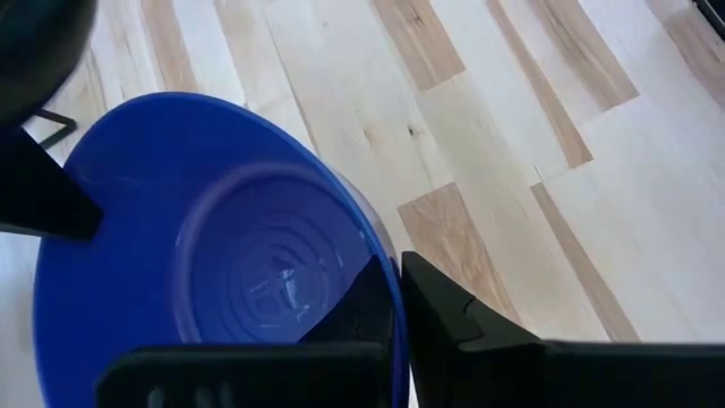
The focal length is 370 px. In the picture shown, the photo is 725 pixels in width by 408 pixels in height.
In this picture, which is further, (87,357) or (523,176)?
(523,176)

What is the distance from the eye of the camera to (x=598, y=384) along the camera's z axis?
3.7cm

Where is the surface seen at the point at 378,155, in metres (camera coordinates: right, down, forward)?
(0.011, -0.042, 0.297)

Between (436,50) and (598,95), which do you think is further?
(436,50)

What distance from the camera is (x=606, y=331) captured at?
229mm

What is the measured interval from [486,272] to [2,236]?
1.777 ft

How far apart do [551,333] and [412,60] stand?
0.749 ft

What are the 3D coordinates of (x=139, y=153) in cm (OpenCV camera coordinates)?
(-7.6, -1.8, 12.3)

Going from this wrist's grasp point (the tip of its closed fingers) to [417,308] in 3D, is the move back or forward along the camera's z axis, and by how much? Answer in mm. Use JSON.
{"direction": "back", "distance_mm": 29}

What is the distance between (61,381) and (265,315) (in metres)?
0.065

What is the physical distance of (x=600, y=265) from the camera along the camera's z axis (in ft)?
0.774

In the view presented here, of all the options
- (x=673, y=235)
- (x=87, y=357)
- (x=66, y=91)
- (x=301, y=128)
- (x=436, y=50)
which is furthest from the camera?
(x=66, y=91)

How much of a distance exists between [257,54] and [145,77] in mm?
143

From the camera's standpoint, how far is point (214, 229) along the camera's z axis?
145 millimetres

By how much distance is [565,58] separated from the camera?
263mm

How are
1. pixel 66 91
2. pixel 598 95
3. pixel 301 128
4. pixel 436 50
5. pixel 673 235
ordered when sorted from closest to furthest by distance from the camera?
pixel 673 235 < pixel 598 95 < pixel 436 50 < pixel 301 128 < pixel 66 91

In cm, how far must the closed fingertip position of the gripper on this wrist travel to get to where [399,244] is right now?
17.1

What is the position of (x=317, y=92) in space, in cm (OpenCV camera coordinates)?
(-4.2, -10.2, 32.4)

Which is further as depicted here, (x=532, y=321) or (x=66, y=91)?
(x=66, y=91)

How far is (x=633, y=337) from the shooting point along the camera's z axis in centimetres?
22.4

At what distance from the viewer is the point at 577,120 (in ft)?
0.834

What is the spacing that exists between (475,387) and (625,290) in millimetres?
232

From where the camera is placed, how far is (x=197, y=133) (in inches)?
4.76

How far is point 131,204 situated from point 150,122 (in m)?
0.037

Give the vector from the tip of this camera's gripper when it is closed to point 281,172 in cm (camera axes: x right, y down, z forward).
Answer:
(-4.1, -3.2, 2.8)

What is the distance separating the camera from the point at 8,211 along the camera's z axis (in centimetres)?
10.4

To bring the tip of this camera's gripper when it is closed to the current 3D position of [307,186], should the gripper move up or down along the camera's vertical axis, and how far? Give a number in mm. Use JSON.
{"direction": "up", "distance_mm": 27}
